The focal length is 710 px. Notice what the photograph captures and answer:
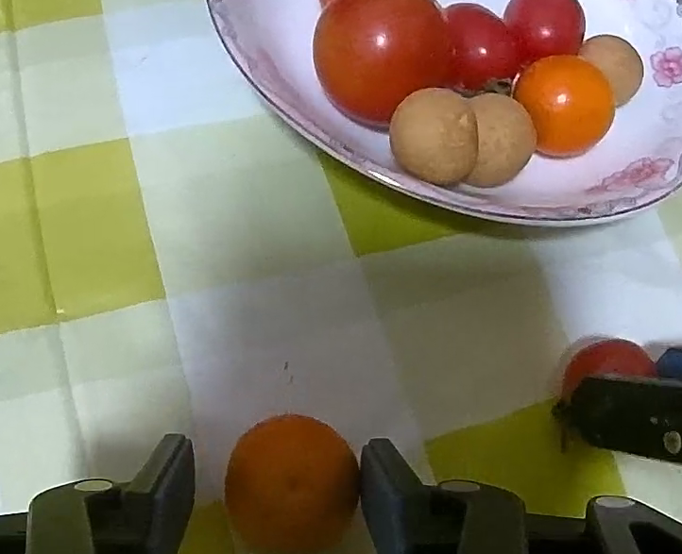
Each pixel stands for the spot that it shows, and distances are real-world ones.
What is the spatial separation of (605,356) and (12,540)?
0.15 meters

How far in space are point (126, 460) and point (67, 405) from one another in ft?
0.07

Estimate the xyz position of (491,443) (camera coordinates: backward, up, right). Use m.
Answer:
(-0.190, -0.046, 0.042)

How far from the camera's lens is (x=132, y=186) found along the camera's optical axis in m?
0.20

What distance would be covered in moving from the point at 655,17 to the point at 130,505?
0.830ft

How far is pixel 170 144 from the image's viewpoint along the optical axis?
21.1 centimetres

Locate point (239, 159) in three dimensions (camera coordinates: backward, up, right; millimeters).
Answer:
(-214, 36, -31)

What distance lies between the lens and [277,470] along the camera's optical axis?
14.3 cm

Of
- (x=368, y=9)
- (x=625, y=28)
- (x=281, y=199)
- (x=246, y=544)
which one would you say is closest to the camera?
(x=246, y=544)

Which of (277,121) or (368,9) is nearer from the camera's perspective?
(368,9)

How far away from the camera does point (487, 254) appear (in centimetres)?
21.5

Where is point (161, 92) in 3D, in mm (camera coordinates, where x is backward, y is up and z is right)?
(-219, 61, -58)

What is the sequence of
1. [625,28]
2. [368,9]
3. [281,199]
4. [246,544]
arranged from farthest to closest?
[625,28], [281,199], [368,9], [246,544]

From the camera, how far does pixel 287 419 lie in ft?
0.50

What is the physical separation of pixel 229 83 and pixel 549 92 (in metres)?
0.10

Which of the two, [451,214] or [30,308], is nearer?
[30,308]

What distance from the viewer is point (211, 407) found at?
0.588ft

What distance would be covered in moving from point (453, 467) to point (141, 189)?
0.395ft

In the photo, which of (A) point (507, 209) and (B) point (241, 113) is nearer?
(A) point (507, 209)

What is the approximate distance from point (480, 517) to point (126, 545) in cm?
5.3

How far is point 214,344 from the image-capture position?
187 mm

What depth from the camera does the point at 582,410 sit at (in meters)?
0.17

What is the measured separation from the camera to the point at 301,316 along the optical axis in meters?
0.20
